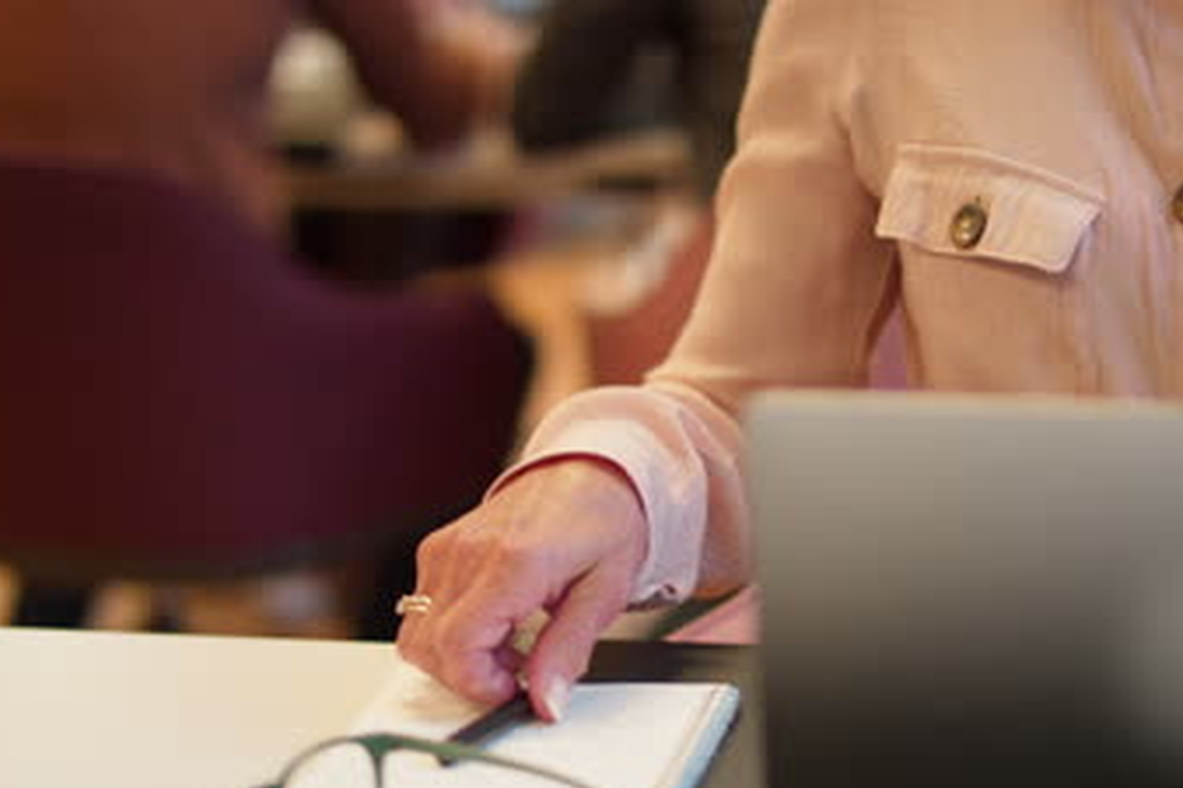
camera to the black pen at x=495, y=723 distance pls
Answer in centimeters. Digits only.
132.7
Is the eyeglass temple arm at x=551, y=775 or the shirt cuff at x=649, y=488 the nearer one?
eyeglass temple arm
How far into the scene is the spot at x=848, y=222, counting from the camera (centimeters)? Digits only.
161.0
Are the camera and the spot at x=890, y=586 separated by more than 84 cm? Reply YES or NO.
YES
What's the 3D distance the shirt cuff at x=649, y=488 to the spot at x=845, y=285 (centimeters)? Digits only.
22.0
